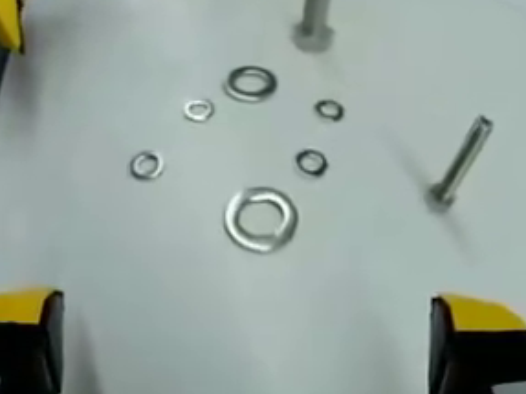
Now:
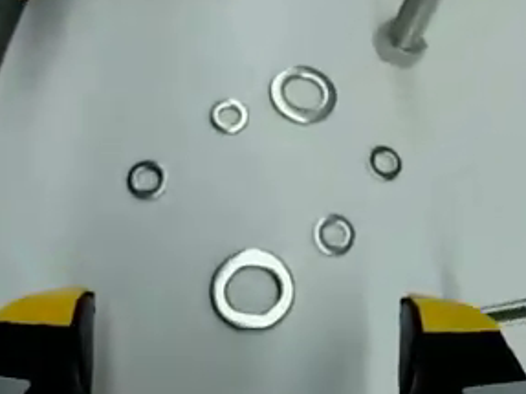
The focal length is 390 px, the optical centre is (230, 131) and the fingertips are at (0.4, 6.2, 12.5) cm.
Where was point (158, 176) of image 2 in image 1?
[155, 161]
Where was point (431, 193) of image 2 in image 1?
[376, 122]
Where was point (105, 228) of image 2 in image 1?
[120, 207]
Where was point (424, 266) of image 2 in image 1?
[397, 175]
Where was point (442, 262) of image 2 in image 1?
[413, 169]
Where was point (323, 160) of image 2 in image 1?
[280, 120]
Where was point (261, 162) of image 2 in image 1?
[232, 133]
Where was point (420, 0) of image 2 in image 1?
out of view
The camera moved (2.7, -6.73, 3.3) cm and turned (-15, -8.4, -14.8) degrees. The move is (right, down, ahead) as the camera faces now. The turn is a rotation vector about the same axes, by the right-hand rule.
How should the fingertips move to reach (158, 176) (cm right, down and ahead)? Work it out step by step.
Match in image 1: (155, 161)
Lens distortion: small
With the camera's turn undone = (155, 161) rotated by (15, 8.4, 14.8) degrees = (220, 46)
Disparity in y = 46 - 176 = -130 px
Pixels from centre = 46 - 131 = -85 px
Depth = (focal length * move down - pixels from centre * move ahead) / disparity = (390 * (-6.73) - (-85) * 3.3) / (-130) = (-2624.7 - (-280.5)) / (-130) = -2344.2 / (-130) = 18.0 cm
Right of the camera = (x - centre x) * depth / focal length = (158 - 230) * 18.0 / 390 = -3.3 cm
Down from the camera = (y - centre y) * depth / focal length = (176 - 131) * 18.0 / 390 = 2.1 cm
Offset = (right, down, depth) - fingertips = (-3.3, 2.1, 18.0) - (0.4, 6.2, 12.5) = (-3.7, -4.1, 5.5) cm
If I closed now, would that point be between the fingertips? no
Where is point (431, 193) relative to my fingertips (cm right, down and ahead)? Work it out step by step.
Match in image 1: (376, 122)
Lens distortion: significant, but it mostly cancels in the depth
With the camera's turn undone = (376, 122) rotated by (15, 8.4, 14.8) degrees = (462, 64)
Disparity in y = 64 - 193 = -129 px
Pixels from centre = 64 - 131 = -67 px
Depth = (focal length * move down - pixels from centre * move ahead) / disparity = (390 * (-6.73) - (-67) * 3.3) / (-129) = (-2624.7 - (-221.1)) / (-129) = -2403.6 / (-129) = 18.6 cm
Right of the camera: about 10.7 cm
Down from the camera: about 3.3 cm
Offset = (right, down, depth) - fingertips = (10.7, 3.3, 18.6) - (0.4, 6.2, 12.5) = (10.3, -2.9, 6.1) cm
If I closed now, would that point be between the fingertips? no
